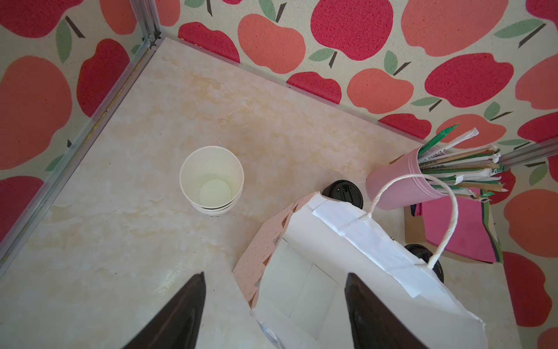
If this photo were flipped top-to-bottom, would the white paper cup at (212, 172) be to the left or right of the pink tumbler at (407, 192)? Left.
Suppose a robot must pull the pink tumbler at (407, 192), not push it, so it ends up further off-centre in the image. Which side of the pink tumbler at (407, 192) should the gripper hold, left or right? Right.
